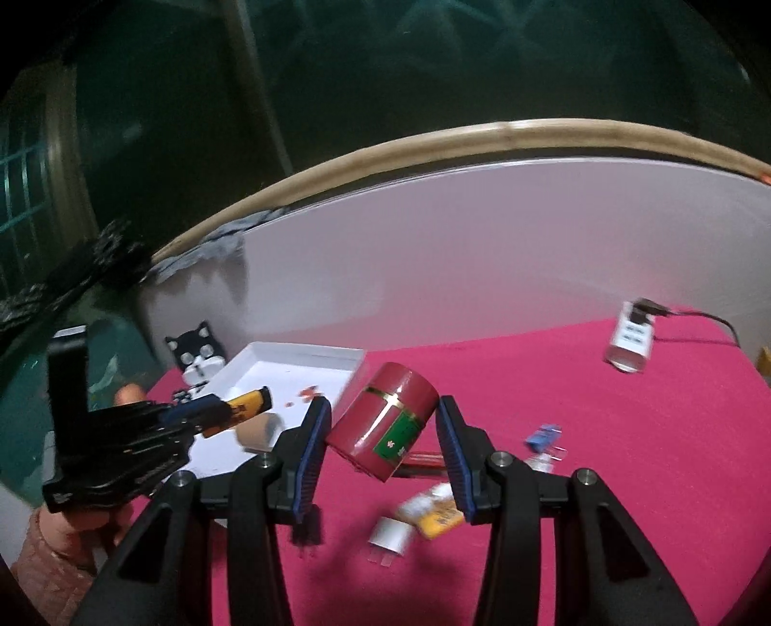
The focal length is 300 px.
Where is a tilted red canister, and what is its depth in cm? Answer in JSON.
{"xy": [386, 424], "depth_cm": 9.5}
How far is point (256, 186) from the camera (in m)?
0.489
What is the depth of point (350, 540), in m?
0.219
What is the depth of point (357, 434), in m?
0.095
